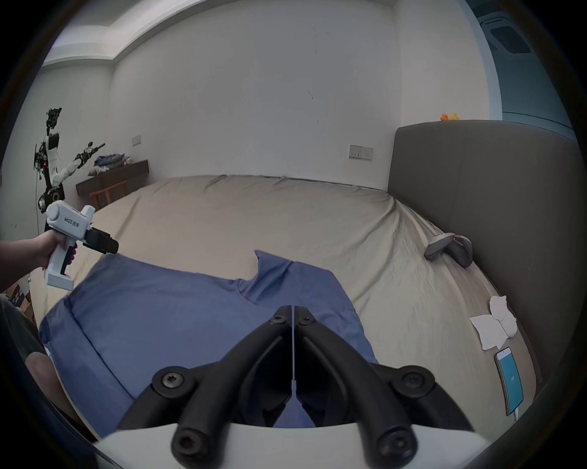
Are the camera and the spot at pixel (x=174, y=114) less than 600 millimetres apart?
no
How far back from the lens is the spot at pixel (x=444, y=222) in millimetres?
The distance from the camera to the spot at pixel (x=444, y=222) comes out to 539 millimetres.
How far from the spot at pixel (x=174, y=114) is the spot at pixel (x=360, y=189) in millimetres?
The vector from the spot at pixel (x=360, y=189) to the spot at pixel (x=174, y=114) has a length of 1687 millimetres.
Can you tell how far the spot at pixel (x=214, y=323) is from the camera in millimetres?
The spot at pixel (x=214, y=323) sits 232 millimetres from the camera.
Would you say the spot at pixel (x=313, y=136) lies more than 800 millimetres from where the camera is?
yes
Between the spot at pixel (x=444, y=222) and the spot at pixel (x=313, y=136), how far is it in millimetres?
Measured in 3D, the distance from the spot at pixel (x=313, y=136) to the spot at pixel (x=444, y=222) is 990 millimetres.
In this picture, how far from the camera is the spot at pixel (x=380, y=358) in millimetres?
The picture puts the spot at pixel (x=380, y=358) at a depth of 190 millimetres.
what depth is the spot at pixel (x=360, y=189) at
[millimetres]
The picture puts the spot at pixel (x=360, y=189) at a depth of 1095 millimetres.
